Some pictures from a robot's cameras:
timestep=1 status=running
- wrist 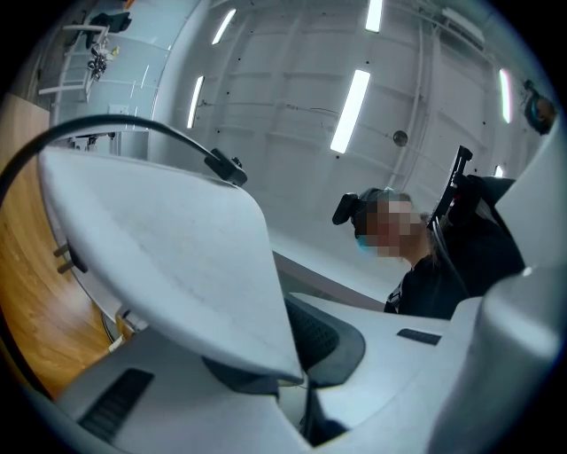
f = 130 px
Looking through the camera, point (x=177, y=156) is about 10.1 feet away.
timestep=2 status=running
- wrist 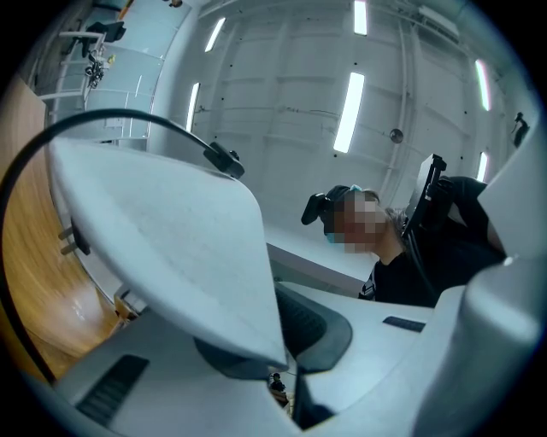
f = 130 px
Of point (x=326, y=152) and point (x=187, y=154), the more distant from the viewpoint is point (x=187, y=154).
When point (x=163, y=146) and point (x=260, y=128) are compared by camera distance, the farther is point (x=163, y=146).
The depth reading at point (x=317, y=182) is 7.8 feet.
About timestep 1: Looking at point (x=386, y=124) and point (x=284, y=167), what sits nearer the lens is point (x=386, y=124).
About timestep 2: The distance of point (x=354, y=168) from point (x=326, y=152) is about 1.9 feet.
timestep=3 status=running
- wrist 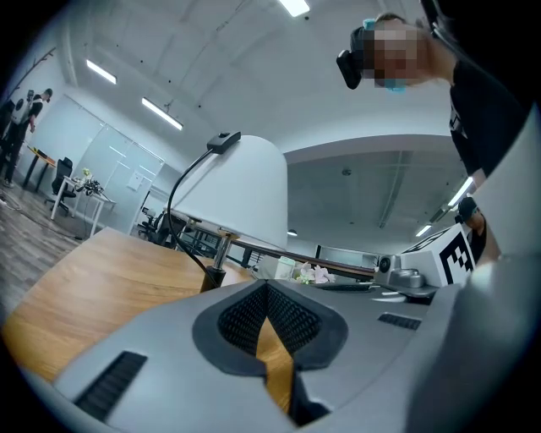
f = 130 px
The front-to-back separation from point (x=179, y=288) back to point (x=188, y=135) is 9.7 feet.
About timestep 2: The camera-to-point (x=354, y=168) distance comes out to 6.5 feet.
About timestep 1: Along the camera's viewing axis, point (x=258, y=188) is 9.4 feet out.
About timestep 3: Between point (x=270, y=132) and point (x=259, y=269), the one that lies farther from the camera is point (x=270, y=132).
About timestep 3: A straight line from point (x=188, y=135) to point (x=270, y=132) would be 9.1 feet long.
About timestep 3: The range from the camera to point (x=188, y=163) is 13.2 feet.
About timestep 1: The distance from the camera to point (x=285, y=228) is 8.9 feet.
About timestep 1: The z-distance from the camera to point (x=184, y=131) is 8.9 feet.
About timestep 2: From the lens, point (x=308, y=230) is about 8.4 feet away.
